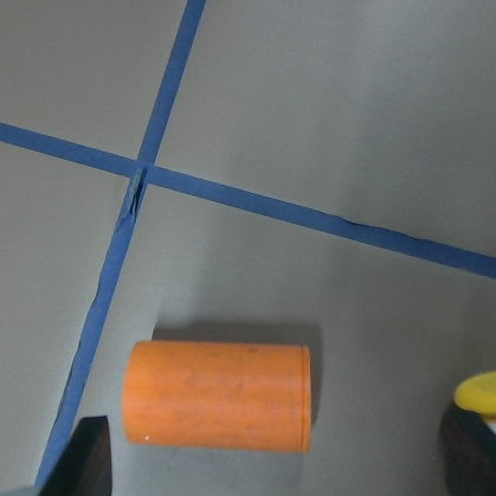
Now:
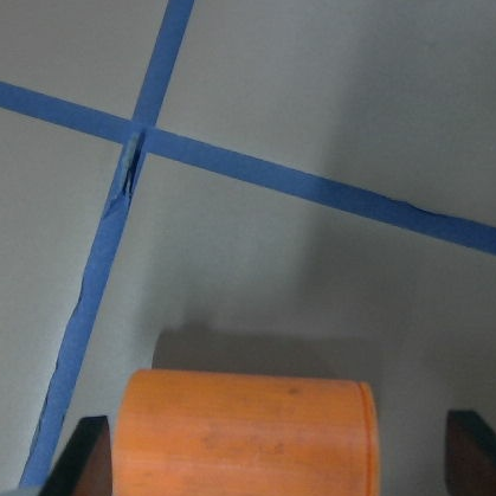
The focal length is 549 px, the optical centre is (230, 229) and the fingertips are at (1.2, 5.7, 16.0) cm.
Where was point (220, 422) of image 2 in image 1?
[199, 370]
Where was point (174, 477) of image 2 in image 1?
[165, 409]
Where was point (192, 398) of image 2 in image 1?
[179, 355]
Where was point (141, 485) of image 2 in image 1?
[141, 417]
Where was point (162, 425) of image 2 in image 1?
[157, 374]
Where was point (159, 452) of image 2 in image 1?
[154, 393]
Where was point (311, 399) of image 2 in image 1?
[265, 355]
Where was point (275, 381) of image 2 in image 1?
[241, 345]
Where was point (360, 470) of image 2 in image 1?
[297, 401]
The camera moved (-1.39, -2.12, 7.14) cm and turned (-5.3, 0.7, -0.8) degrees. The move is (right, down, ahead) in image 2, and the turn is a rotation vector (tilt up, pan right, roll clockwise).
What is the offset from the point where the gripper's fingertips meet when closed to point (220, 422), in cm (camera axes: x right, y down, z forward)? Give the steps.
Same point in image 1: (199, 370)
Lens distortion: small
Corrected for the turn = (199, 370) rotated by (5.3, -0.7, 0.8) degrees = (191, 317)
Disparity in y = 317 − 422 = -105 px
Pixels from centre = 317 − 229 = 88 px
Depth = (focal length × move down − pixels from centre × move ahead) / disparity = (549 × (-2.12) − 88 × 7.14) / (-105) = (-1163.88 − 628.32) / (-105) = -1792.2 / (-105) = 17.1 cm
Right of the camera = (x − centre x) × depth / focal length = (220 − 230) × 17.1 / 549 = -0.3 cm
Down from the camera = (y − centre y) × depth / focal length = (422 − 229) × 17.1 / 549 = 6.0 cm
Offset = (right, down, depth) − fingertips = (-0.3, 6.0, 17.1) − (1.2, 5.7, 16.0) = (-1.5, 0.3, 1.1) cm
Between the fingers? maybe
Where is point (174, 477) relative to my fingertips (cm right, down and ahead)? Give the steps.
Same point in image 1: (165, 409)
Lens distortion: small
Corrected for the turn = (165, 409) rotated by (5.3, -0.7, 0.8) degrees = (158, 354)
Disparity in y = 354 − 477 = -123 px
Pixels from centre = 354 − 229 = 125 px
Depth = (focal length × move down − pixels from centre × move ahead) / disparity = (549 × (-2.12) − 125 × 7.14) / (-123) = (-1163.88 − 892.5) / (-123) = -2056.38 / (-123) = 16.7 cm
Right of the camera = (x − centre x) × depth / focal length = (174 − 230) × 16.7 / 549 = -1.7 cm
Down from the camera = (y − centre y) × depth / focal length = (477 − 229) × 16.7 / 549 = 7.5 cm
Offset = (right, down, depth) − fingertips = (-1.7, 7.5, 16.7) − (1.2, 5.7, 16.0) = (-2.9, 1.8, 0.7) cm
Between the fingers? no
